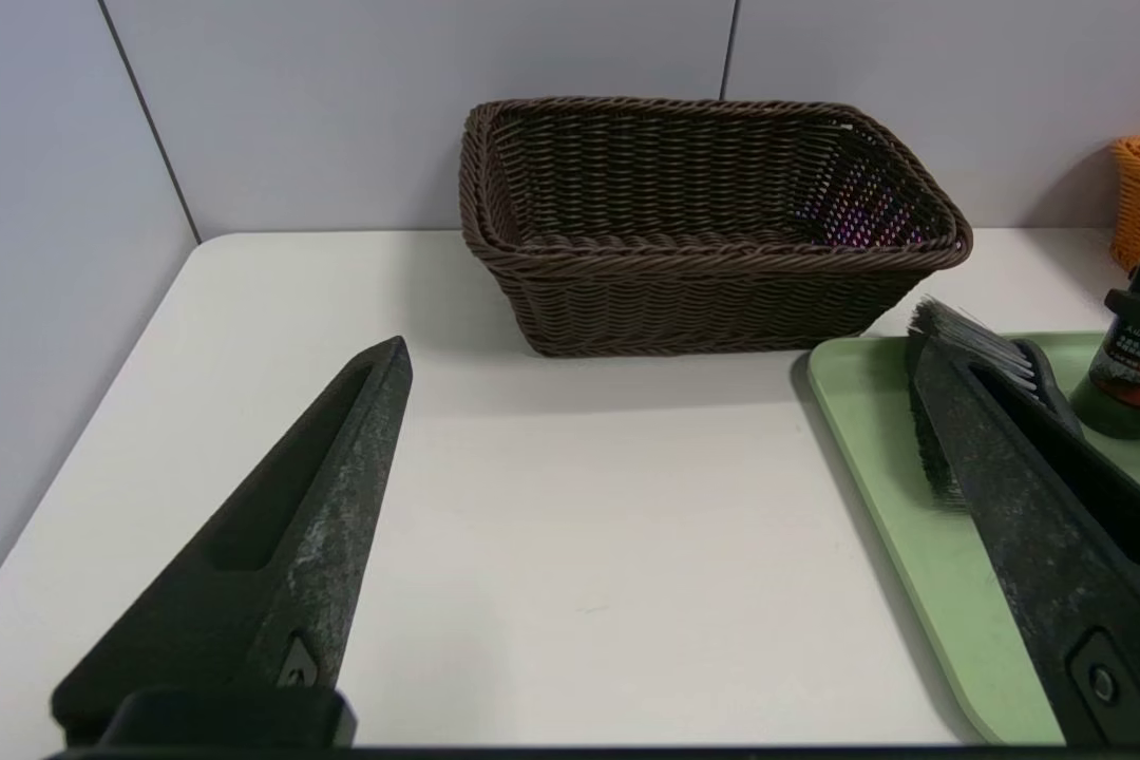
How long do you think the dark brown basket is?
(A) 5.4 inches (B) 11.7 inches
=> B
